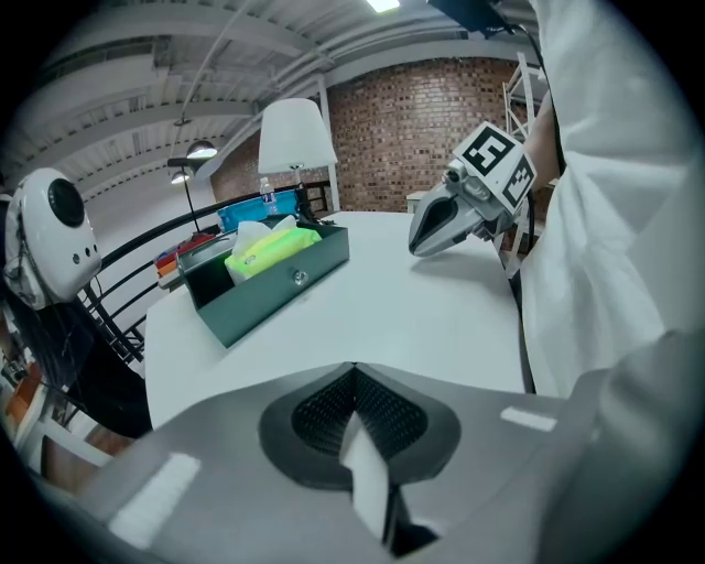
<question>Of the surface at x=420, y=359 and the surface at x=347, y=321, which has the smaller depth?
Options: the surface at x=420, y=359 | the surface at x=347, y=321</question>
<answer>the surface at x=420, y=359</answer>
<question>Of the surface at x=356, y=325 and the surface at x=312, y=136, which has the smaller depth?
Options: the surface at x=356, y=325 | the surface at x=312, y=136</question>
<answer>the surface at x=356, y=325</answer>
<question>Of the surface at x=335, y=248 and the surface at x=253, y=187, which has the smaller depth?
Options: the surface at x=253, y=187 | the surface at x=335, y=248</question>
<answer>the surface at x=335, y=248</answer>
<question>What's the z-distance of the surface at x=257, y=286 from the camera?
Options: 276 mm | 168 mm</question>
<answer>168 mm</answer>
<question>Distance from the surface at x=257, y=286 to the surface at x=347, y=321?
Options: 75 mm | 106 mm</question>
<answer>106 mm</answer>
